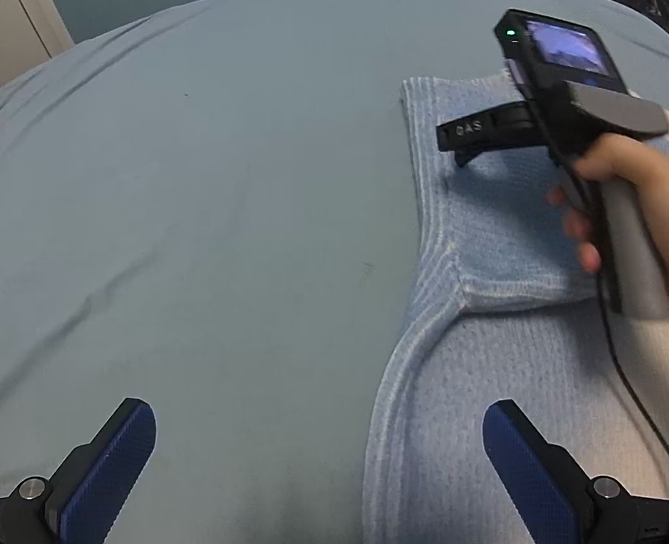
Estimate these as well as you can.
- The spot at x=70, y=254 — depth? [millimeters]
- It's roughly 336 millimeters from the lens.
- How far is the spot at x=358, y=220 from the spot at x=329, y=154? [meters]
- About 0.084 meters, straight-line.
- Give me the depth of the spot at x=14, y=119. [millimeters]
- Approximately 513 millimeters.
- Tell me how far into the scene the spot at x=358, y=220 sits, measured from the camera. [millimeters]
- The depth is 328 millimeters.
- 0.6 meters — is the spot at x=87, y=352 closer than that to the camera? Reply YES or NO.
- YES.
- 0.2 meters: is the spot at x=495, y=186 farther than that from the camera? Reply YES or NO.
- YES.
